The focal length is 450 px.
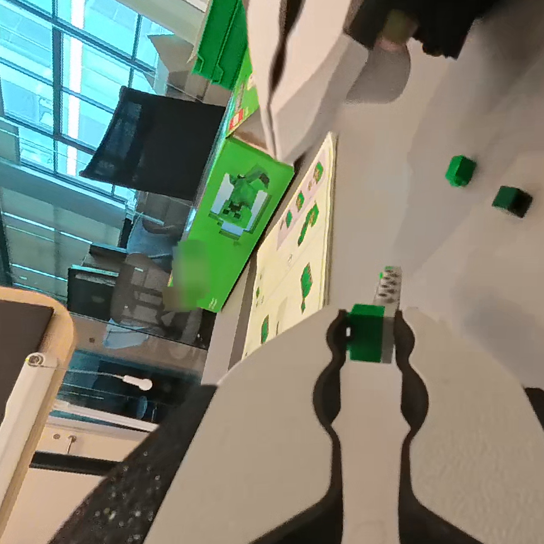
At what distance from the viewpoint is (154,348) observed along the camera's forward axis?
4031mm

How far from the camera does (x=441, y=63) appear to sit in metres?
0.26

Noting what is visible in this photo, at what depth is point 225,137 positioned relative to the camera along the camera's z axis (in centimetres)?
48.8

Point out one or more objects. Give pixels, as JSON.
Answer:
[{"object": "windows", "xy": [22, 109]}]

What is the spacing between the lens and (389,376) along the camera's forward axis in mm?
194

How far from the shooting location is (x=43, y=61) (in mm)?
5476

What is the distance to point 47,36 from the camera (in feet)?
17.21

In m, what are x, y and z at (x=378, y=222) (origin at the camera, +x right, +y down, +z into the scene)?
(0.066, -0.027, 0.266)

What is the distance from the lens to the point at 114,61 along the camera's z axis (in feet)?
17.43

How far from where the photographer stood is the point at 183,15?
14.295 feet
